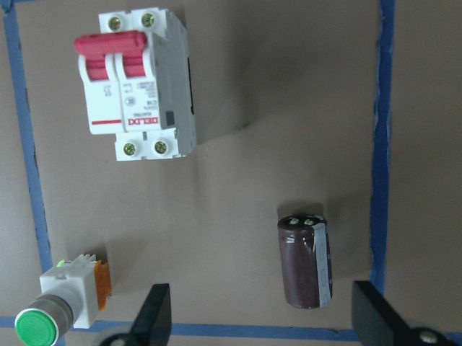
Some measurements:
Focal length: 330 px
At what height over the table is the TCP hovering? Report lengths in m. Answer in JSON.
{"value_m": 0.067}
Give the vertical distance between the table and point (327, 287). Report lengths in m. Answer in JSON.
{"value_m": 0.022}
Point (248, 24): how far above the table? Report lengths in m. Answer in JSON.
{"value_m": 0.000}
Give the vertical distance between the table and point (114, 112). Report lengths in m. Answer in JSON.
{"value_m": 0.066}
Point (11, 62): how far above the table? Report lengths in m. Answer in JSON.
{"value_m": 0.000}
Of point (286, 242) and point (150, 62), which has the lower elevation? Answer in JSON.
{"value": "point (286, 242)"}
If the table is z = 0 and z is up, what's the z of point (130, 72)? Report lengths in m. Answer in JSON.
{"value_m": 0.067}
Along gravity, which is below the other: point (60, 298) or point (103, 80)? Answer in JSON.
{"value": "point (60, 298)"}
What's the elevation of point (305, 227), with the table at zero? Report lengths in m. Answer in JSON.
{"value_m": 0.024}
